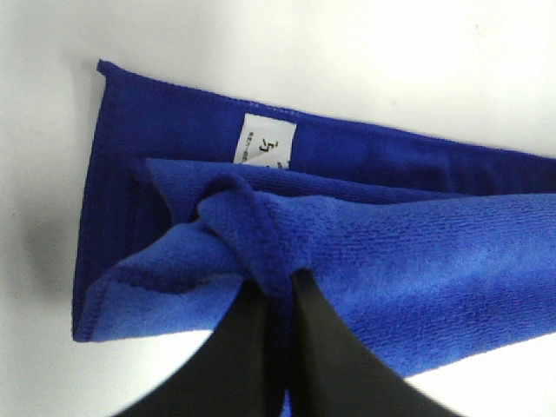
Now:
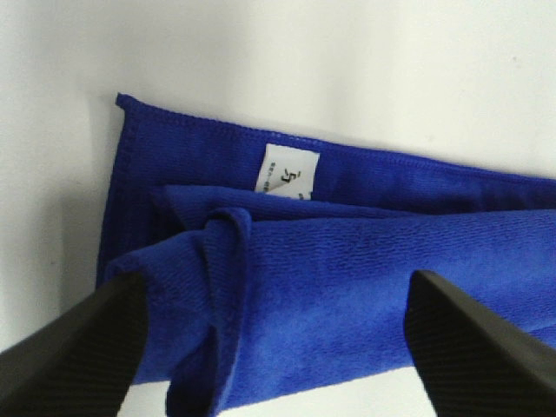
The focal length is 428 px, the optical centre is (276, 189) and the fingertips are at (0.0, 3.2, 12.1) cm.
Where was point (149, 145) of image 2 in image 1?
[130, 112]
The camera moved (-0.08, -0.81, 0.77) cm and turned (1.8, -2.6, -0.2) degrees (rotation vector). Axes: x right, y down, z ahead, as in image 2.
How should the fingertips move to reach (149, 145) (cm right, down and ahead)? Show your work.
In image 1: (130, 112)
Lens distortion: small
With the camera's turn undone = (130, 112) rotated by (-1.8, 2.6, 0.2) degrees = (152, 126)
Parallax in y = 126 − 145 = -19 px
Pixels from centre = 126 − 189 = -63 px
Depth = (focal length × move down − pixels from centre × move ahead) / parallax = (428 × (-0.81) − (-63) × 0.77) / (-19) = (-346.68 − (-48.51)) / (-19) = -298.17 / (-19) = 15.7 cm
Right of the camera = (x − centre x) × depth / focal length = (149 − 276) × 15.7 / 428 = -4.7 cm
Down from the camera = (y − centre y) × depth / focal length = (145 − 189) × 15.7 / 428 = -1.6 cm
Offset = (right, down, depth) − fingertips = (-4.7, -1.6, 15.7) − (0.0, 3.2, 12.1) = (-4.7, -4.8, 3.6) cm
Between the fingers? no
